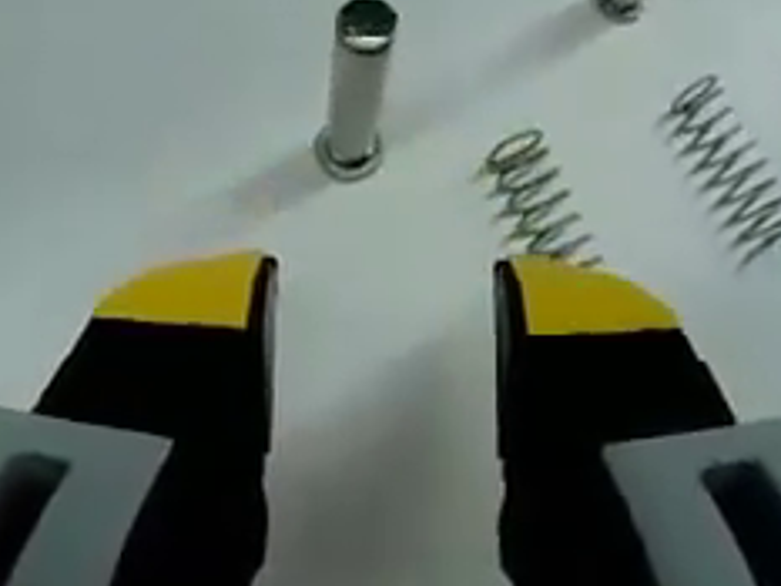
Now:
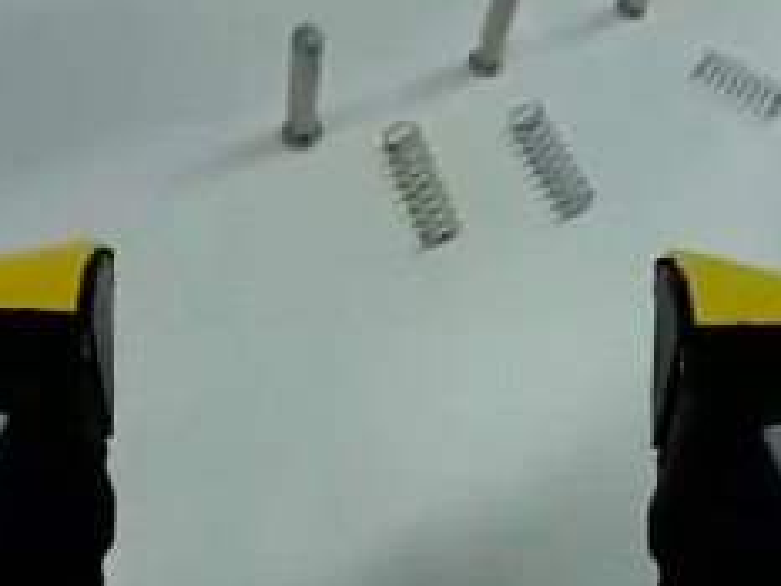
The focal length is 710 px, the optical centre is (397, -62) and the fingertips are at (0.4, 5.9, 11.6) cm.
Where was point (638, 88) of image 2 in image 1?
out of view
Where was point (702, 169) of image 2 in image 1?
out of view
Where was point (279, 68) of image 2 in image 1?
[322, 60]
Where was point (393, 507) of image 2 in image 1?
out of view
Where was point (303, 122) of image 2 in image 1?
[356, 141]
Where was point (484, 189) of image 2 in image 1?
[632, 219]
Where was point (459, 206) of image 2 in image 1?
[604, 249]
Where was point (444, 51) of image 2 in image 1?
out of view
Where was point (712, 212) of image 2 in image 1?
out of view
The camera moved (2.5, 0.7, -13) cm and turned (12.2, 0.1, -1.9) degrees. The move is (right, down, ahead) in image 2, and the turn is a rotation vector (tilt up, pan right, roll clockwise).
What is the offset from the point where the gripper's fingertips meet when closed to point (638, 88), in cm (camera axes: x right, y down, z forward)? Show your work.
In image 1: out of view, so can't triangulate
Estimated depth ≈ 33.4 cm
Right of the camera ≈ 12.0 cm
Down from the camera ≈ 7.5 cm
From the fingertips = (right, down, depth) - fingertips = (12.0, 7.5, 33.4) - (0.4, 5.9, 11.6) = (11.6, 1.6, 21.8) cm
Is that point where the fingertips would close? no
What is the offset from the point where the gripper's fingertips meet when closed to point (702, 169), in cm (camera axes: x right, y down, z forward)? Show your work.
In image 1: out of view, so can't triangulate
Estimated depth ≈ 29.4 cm
Right of the camera ≈ 14.1 cm
Down from the camera ≈ 10.7 cm
From the fingertips = (right, down, depth) - fingertips = (14.1, 10.7, 29.4) - (0.4, 5.9, 11.6) = (13.7, 4.8, 17.8) cm
Is that point where the fingertips would close? no
